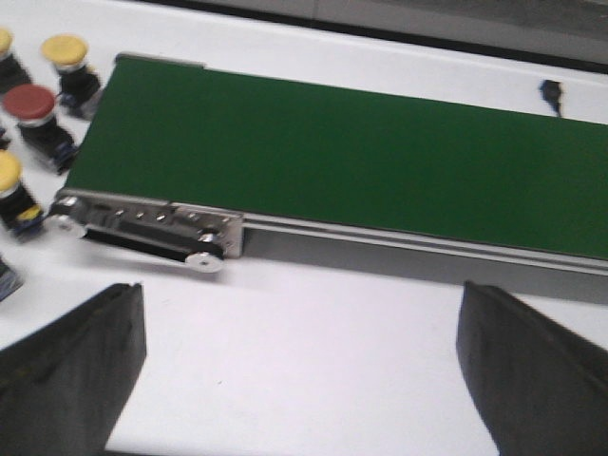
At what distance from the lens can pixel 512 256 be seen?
14.41 inches

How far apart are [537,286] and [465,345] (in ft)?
1.195

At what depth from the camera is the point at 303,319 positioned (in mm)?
375

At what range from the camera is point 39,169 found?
0.420m

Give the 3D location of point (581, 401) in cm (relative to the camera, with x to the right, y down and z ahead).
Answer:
(4.0, 2.8, 6.8)

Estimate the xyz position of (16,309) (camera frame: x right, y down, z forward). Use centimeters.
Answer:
(-21.5, 7.6, 35.1)

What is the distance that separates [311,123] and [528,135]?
19.9cm

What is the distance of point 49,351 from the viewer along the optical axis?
2.74 inches

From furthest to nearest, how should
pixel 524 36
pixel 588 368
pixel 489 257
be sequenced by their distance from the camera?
pixel 524 36
pixel 489 257
pixel 588 368

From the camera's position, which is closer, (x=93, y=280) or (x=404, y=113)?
(x=93, y=280)

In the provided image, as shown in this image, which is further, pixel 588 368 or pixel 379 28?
pixel 379 28

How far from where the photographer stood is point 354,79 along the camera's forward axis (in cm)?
54.3

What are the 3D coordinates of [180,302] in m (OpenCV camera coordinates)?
(-0.099, 0.076, 0.369)

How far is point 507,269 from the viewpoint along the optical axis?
0.427m

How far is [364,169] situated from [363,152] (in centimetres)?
1.8

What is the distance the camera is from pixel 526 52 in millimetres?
602

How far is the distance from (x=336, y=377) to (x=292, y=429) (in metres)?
0.049

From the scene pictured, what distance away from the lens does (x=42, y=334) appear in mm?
75

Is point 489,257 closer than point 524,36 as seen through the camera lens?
Yes

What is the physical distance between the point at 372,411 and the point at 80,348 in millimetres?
308

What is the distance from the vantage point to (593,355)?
0.072m

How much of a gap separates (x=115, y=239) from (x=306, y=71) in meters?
0.299

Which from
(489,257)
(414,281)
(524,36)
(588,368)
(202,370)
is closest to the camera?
(588,368)
